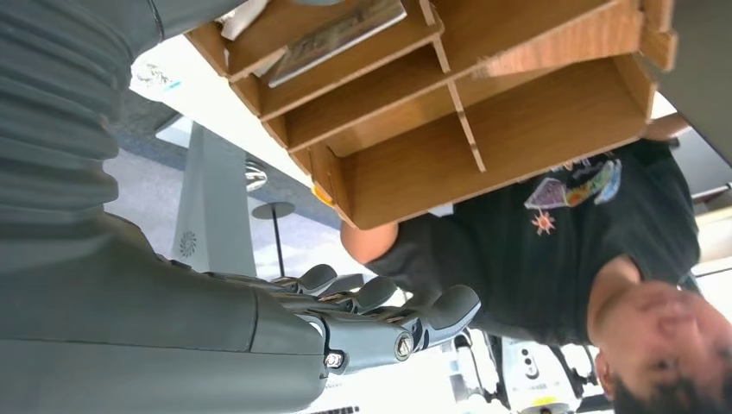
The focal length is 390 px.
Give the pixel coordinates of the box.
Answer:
[519, 128]

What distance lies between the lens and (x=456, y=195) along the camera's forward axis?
0.258 meters

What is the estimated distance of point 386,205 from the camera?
0.277 metres

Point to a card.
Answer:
(337, 34)

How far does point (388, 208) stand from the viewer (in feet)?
0.905
